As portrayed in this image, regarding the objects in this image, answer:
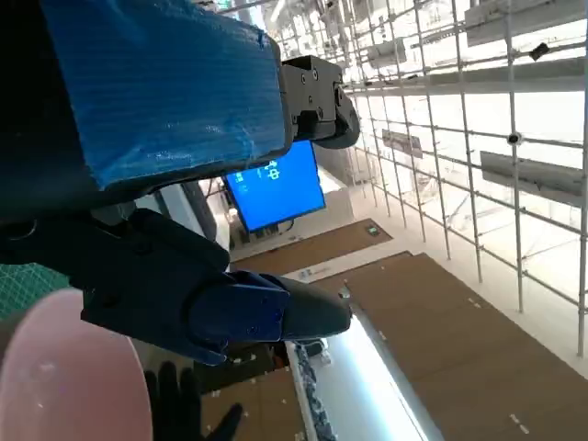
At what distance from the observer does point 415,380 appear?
7.423ft

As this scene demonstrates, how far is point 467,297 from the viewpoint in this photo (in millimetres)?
2843

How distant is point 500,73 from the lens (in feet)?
8.231

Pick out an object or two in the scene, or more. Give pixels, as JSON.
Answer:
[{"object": "blue tape", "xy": [164, 83]}]

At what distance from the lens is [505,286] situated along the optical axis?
292.5 centimetres

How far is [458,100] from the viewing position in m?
3.079

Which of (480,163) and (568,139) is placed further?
(480,163)

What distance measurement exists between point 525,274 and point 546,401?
118.1 centimetres

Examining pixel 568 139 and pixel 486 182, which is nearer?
pixel 568 139

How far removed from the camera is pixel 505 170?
2.802 meters

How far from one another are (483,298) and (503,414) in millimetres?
1036

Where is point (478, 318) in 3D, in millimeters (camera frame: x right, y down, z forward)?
(1354, 698, 2614)

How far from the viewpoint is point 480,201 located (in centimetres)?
325.1

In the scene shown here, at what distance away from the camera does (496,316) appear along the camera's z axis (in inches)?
102.25

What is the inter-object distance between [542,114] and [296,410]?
2.521 meters

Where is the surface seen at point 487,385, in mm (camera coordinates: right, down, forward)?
(1151, 962, 2111)

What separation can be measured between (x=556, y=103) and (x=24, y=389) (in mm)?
2817
